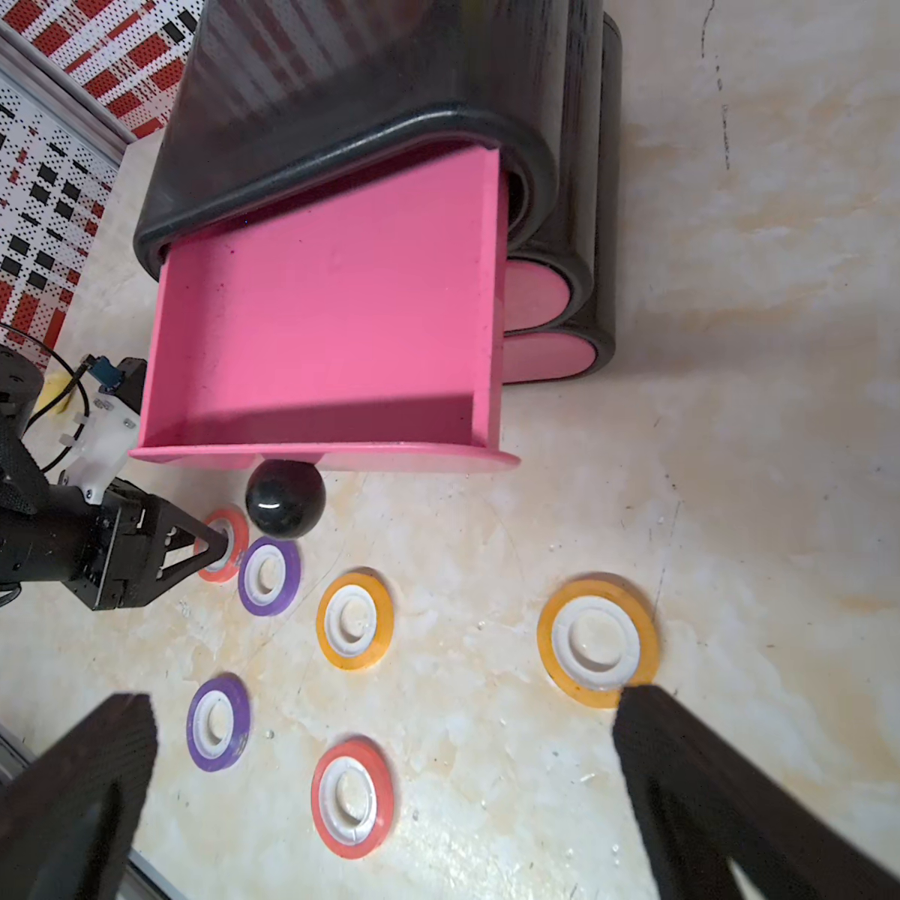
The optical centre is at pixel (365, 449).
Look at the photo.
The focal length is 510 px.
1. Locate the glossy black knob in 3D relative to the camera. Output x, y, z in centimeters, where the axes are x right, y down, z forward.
(-3.4, 1.9, 19.0)
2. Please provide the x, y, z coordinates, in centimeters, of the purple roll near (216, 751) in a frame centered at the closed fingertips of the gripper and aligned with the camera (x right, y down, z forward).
(-11.3, 15.1, 25.7)
